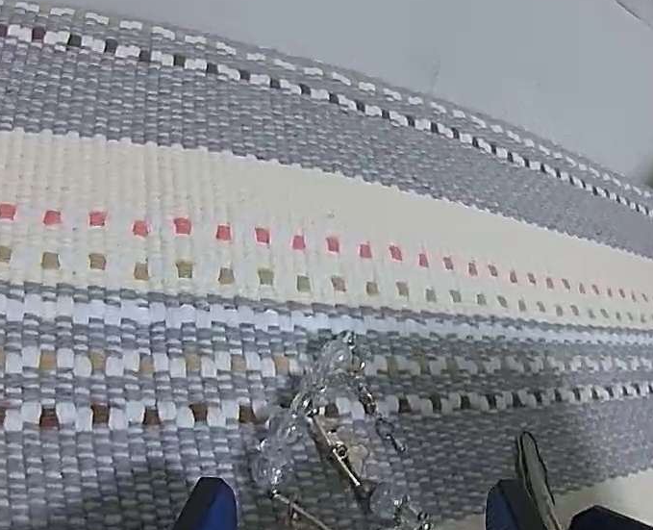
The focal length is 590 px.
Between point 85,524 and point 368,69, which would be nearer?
point 85,524

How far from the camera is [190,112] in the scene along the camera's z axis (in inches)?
7.60

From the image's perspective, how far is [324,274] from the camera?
188 mm

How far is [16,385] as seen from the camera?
123 millimetres

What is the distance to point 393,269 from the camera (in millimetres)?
205

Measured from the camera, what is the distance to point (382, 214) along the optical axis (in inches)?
8.51

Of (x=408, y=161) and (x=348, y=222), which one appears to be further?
(x=408, y=161)

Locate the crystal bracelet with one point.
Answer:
(341, 458)

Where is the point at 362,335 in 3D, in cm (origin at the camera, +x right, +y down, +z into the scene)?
(1.1, 2.2, 18.3)

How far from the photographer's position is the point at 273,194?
0.634ft

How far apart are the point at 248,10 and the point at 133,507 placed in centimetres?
18.3

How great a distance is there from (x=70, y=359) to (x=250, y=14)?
15.2cm

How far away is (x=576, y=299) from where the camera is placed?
25.9cm

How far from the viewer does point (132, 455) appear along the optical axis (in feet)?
0.42

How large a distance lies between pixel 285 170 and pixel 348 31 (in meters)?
0.08

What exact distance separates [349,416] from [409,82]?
16.8 centimetres

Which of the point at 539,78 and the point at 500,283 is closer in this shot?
the point at 500,283

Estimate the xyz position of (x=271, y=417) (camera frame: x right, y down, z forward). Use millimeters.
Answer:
(-15, 40, 151)
